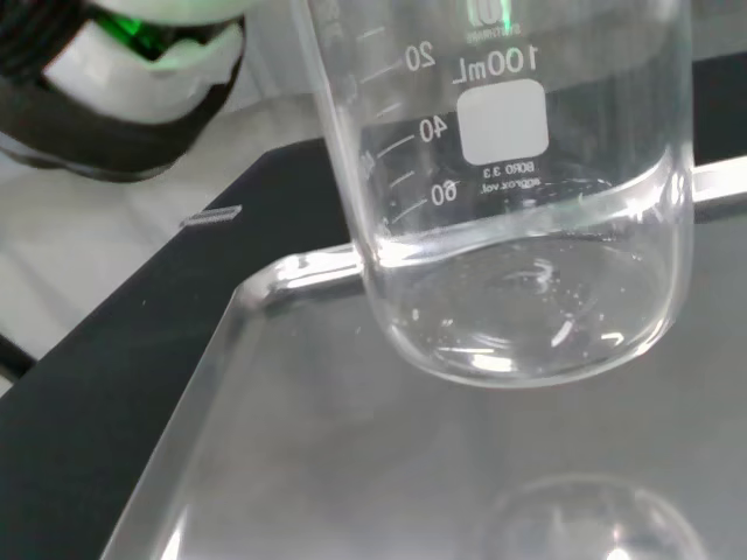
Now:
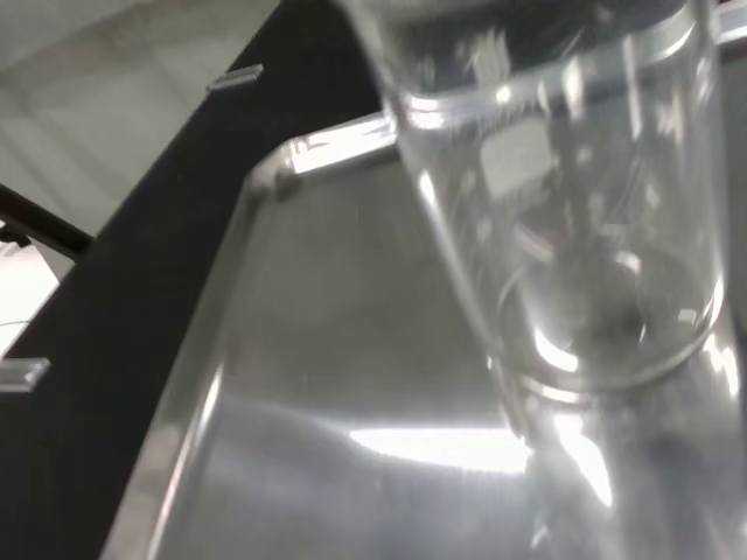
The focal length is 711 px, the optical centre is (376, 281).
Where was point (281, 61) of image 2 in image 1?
[261, 202]
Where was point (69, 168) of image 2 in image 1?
[18, 300]
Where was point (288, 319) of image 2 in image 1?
[255, 456]
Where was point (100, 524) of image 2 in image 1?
out of view
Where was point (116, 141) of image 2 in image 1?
[72, 277]
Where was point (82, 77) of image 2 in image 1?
[48, 211]
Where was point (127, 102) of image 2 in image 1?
[91, 239]
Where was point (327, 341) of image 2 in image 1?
[299, 483]
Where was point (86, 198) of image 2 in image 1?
[30, 333]
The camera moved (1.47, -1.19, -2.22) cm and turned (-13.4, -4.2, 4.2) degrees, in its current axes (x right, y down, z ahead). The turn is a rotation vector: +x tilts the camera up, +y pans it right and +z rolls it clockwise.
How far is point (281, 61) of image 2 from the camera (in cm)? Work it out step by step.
Same point in image 1: (261, 202)
Lens distortion: small
With the camera's turn undone = (261, 202) rotated by (13.4, 4.2, -4.2) degrees = (297, 35)
Parallax in y = 35 − 61 = -26 px
Pixels from centre = 35 − 281 = -246 px
Depth = (focal length × move down − pixels from centre × move ahead) ÷ parallax = (711 × (-1.19) − (-246) × (-2.22)) ÷ (-26) = (-846.09 − 546.12) ÷ (-26) = -1392.21 ÷ (-26) = 53.5 cm
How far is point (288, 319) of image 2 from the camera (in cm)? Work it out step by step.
Same point in image 1: (255, 456)
Lens distortion: small
With the camera's turn undone = (255, 456) rotated by (13.4, 4.2, -4.2) degrees = (318, 292)
Parallax in x = 318 − 288 = 30 px
Pixels from centre = 318 − 376 = -58 px
Depth = (focal length × move right − pixels from centre × move ahead) ÷ parallax = (711 × 1.47 − (-58) × (-2.22)) ÷ 30 = (1045.17 − 128.76) ÷ 30 = 916.41 ÷ 30 = 30.5 cm
